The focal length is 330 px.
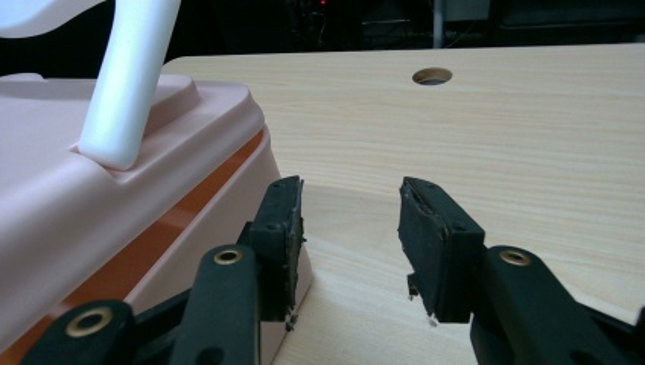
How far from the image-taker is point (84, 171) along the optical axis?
0.332 ft

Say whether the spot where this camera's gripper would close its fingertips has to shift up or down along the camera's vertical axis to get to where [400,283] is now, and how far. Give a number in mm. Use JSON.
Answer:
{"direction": "down", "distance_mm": 61}

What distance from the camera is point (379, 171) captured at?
0.314 meters

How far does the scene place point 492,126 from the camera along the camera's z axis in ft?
1.077

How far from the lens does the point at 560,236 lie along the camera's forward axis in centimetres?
22.8

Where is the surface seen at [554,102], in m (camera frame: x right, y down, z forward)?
(0.241, -0.083, 0.337)

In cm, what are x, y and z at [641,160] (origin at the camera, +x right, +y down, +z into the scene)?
(25.6, -1.8, 26.3)

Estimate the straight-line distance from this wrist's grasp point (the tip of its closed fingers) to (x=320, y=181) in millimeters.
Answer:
207

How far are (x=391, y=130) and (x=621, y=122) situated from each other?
206 mm

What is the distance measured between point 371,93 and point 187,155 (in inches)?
13.25

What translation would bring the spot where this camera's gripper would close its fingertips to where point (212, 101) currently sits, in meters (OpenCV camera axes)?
(-0.060, -0.046, 0.041)

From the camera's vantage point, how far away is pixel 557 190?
257 mm

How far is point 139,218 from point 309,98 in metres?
0.362

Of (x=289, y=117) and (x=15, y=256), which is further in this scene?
(x=289, y=117)

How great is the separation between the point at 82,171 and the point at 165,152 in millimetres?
27

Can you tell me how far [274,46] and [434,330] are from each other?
5.691 feet

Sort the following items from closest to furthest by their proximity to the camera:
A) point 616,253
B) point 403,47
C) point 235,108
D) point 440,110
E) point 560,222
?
point 235,108
point 616,253
point 560,222
point 440,110
point 403,47

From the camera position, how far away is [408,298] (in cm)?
21.7

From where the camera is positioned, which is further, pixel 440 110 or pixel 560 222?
pixel 440 110

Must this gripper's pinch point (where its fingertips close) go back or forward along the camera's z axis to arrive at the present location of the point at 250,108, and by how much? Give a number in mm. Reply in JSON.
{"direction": "forward", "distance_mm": 44}

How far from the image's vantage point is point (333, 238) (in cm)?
26.6

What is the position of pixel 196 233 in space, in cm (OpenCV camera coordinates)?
(-4.7, 1.9, 12.5)

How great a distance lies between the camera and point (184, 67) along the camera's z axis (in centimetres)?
63.3

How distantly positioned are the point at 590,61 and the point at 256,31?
1.563m

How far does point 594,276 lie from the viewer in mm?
205

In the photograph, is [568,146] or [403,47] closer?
[568,146]

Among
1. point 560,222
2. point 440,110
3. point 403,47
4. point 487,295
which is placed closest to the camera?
point 487,295
